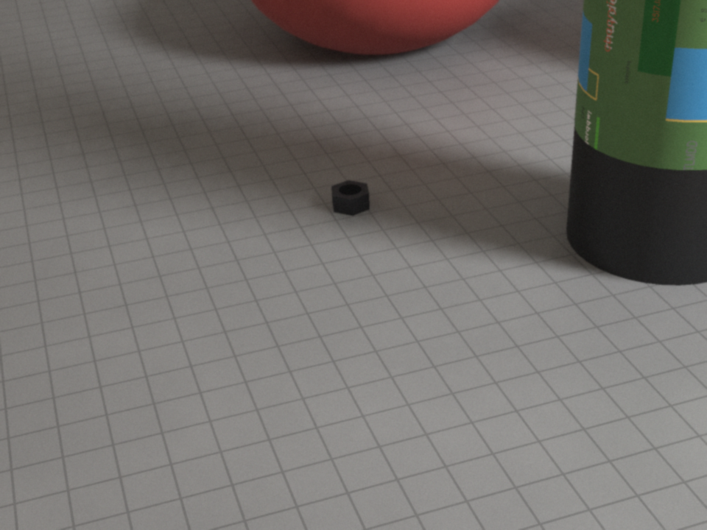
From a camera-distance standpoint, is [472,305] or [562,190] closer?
[472,305]

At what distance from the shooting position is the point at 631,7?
0.959 ft

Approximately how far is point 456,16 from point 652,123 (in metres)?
0.187

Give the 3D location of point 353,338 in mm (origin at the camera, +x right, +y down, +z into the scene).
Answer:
(0, 22, 313)

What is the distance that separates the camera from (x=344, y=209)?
14.74 inches

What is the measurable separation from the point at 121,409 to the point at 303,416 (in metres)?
0.050

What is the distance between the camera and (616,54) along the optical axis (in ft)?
0.991

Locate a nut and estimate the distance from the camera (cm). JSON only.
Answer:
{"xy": [350, 197], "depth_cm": 37.2}

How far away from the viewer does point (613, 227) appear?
0.328m

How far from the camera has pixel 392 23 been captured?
0.463 m

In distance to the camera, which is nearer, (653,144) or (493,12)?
(653,144)

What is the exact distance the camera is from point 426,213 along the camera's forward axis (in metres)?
0.374

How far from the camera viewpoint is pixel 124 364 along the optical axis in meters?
0.306

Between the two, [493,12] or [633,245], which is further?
[493,12]

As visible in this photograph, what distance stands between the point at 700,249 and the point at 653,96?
0.173 feet

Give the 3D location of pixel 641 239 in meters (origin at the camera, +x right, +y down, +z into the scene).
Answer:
(0.088, -0.008, 0.324)

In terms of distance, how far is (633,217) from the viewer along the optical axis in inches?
12.67
